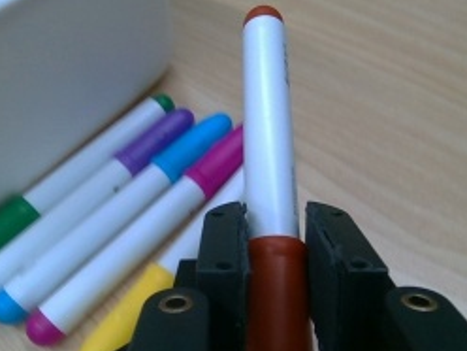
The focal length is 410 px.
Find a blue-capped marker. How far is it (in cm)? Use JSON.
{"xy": [34, 284], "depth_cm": 15.9}
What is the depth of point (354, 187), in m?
0.197
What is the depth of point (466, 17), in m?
0.267
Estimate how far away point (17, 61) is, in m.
0.149
